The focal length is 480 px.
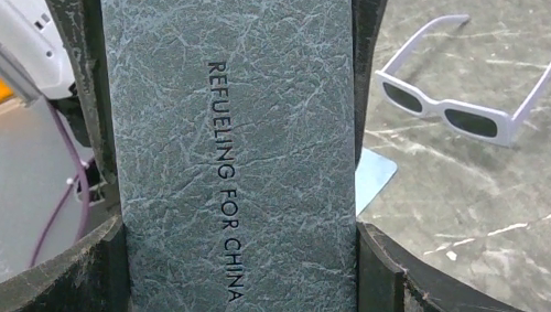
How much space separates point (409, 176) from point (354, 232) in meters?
0.337

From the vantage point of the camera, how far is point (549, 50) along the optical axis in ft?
1.601

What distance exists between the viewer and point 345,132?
5.11 inches

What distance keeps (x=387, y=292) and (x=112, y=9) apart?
0.317ft

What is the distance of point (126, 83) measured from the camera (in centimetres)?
12.6

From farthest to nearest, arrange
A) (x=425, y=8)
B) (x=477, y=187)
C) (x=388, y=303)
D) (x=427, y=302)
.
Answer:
(x=425, y=8) → (x=477, y=187) → (x=388, y=303) → (x=427, y=302)

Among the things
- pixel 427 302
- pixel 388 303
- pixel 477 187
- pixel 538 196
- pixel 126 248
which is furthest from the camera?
pixel 477 187

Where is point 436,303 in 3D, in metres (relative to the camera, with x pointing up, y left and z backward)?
(-0.024, -0.027, -0.078)

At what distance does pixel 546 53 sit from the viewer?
0.487m

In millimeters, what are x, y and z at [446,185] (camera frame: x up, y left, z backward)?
(-27, -154, -432)

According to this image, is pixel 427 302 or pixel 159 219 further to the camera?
pixel 159 219

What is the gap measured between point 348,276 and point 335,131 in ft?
0.132

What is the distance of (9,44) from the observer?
448mm

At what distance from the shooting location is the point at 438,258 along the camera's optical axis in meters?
0.392

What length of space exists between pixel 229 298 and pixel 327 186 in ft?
0.134

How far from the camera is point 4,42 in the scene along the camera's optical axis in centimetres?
44.8

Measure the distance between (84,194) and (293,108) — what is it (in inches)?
17.29

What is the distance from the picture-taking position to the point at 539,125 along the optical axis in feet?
1.432

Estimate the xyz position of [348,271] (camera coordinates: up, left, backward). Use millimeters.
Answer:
(-32, -20, -132)

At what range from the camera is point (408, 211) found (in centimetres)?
42.9

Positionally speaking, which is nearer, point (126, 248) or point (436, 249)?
point (126, 248)

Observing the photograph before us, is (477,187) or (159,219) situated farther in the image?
(477,187)
